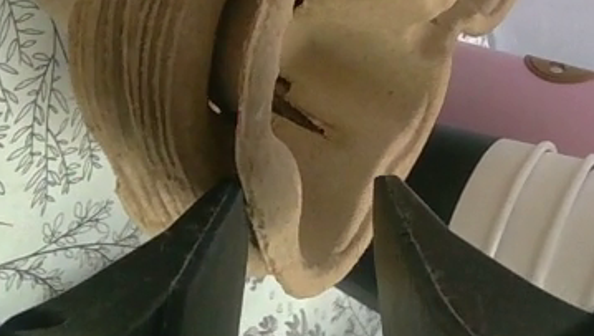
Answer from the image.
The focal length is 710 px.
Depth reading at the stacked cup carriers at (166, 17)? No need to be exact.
It's about 128 mm away.

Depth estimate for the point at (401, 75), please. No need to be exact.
The point at (401, 75) sits about 202 mm away.

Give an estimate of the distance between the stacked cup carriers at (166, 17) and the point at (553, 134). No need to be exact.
236 mm or so.

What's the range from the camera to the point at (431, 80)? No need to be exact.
Roughly 202 mm.

